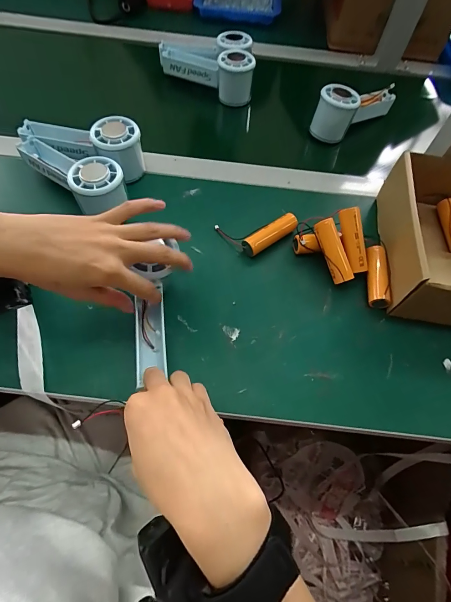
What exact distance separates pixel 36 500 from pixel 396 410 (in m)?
0.379

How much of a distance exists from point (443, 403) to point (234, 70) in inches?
20.31

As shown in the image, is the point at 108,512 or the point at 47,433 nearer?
the point at 108,512

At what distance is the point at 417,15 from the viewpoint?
1.735 feet

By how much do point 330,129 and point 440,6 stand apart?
302mm

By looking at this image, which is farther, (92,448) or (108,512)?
(92,448)

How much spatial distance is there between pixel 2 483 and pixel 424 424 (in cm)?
45.0

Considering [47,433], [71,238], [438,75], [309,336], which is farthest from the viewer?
[438,75]

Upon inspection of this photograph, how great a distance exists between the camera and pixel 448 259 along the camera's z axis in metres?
0.397

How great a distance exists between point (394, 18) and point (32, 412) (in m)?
0.847

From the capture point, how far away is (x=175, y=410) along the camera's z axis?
207 millimetres

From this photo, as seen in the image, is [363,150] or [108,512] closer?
[108,512]

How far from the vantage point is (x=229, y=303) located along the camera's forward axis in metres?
0.352

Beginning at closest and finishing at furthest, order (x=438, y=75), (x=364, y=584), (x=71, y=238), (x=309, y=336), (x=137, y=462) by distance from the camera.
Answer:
(x=137, y=462) → (x=71, y=238) → (x=309, y=336) → (x=438, y=75) → (x=364, y=584)

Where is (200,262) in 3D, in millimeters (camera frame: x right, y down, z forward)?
(-29, -44, 377)

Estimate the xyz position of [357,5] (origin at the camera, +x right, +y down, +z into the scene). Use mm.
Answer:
(222, -498, 546)

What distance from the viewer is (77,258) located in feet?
0.789

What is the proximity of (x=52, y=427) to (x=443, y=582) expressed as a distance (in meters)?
0.705

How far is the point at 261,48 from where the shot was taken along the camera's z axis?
1.952 feet

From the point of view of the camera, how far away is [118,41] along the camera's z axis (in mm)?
611

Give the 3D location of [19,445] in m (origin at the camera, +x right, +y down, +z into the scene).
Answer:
(-0.256, 0.180, 0.403)

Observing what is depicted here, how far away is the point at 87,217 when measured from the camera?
0.269m

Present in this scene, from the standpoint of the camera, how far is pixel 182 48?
53.4 centimetres
